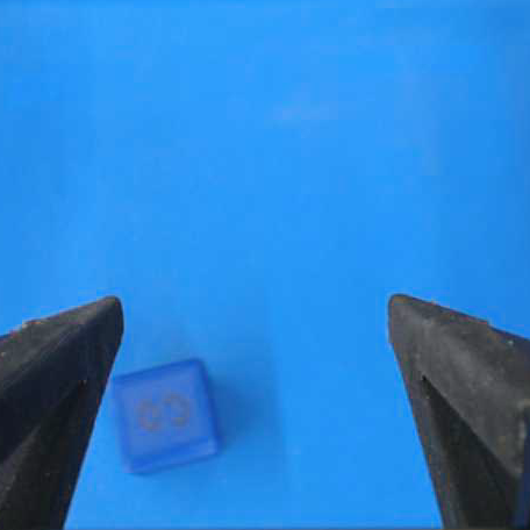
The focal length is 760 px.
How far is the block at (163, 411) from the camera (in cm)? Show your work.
Real size ~ 4.0 cm
Edge pixels: (154, 368), (176, 465)
Size in the image = sqrt((176 - 154)**2 + (465 - 368)**2) = 99 px
Depth = focal length * real size / size in the image = 760 * 4.0 / 99 = 30.7 cm
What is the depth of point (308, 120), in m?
0.39
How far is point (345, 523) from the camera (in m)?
0.34
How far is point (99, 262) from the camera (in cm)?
35.9
